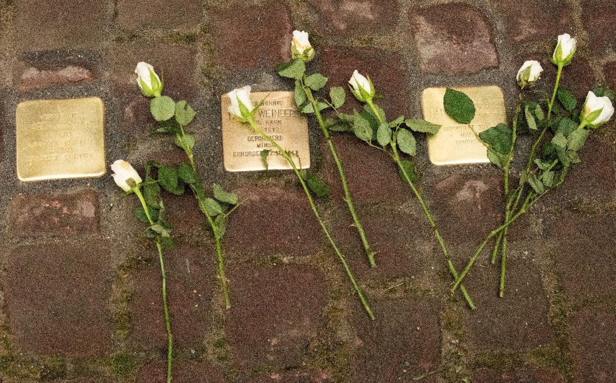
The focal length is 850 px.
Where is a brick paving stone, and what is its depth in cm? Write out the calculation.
Pixel: (60, 299)
Edges: (42, 246), (79, 355)
Apparent size = sqrt((79 - 42)^2 + (355 - 246)^2) = 115 px
Real size: about 12.8 cm
Depth = focal length * real size / apparent size = 850 * 12.8 / 115 = 94.6 cm
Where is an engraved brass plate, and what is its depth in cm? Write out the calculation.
Pixel: (60, 138)
Edges: (16, 150), (102, 128)
Apparent size = sqrt((102 - 16)^2 + (150 - 128)^2) = 89 px
Real size: about 10.0 cm
Depth = focal length * real size / apparent size = 850 * 10.0 / 89 = 95.5 cm
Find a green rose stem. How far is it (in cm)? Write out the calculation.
Pixel: (425, 207)
Edges: (367, 98), (473, 307)
Apparent size = sqrt((473 - 367)^2 + (307 - 98)^2) = 234 px
Real size: about 25.8 cm
Depth = focal length * real size / apparent size = 850 * 25.8 / 234 = 93.7 cm
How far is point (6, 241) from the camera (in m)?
0.950
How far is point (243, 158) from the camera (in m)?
0.956
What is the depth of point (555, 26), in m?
1.015
